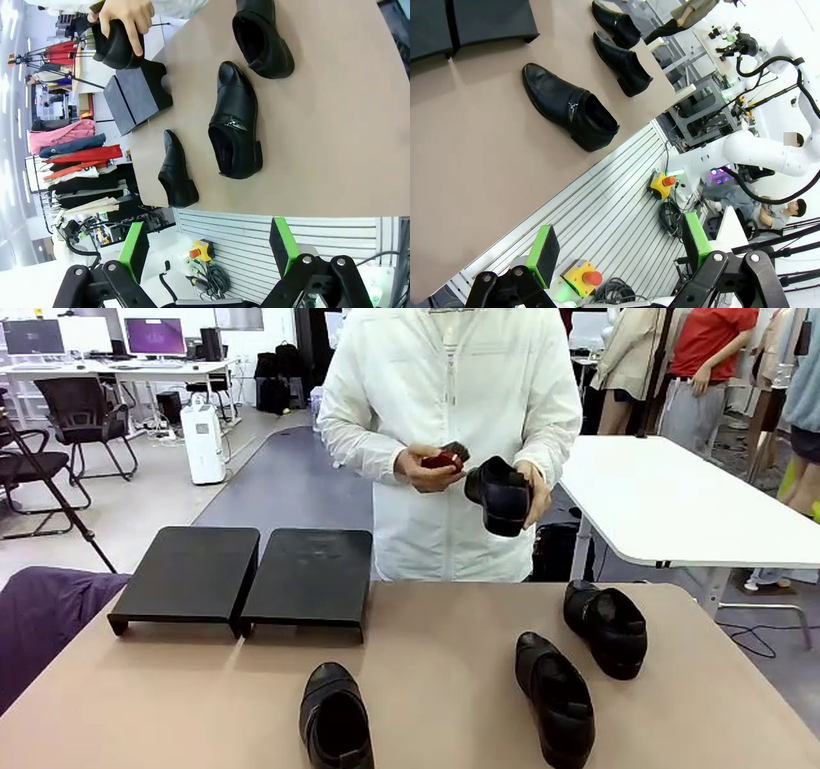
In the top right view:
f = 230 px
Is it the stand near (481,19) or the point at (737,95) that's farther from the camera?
The point at (737,95)
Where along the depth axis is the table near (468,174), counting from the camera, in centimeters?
36.2 cm
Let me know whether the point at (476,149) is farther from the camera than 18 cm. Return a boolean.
True
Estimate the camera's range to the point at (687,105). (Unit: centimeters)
290.1 cm
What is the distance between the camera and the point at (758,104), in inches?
105.5 in
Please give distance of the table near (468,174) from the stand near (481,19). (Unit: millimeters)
329 mm
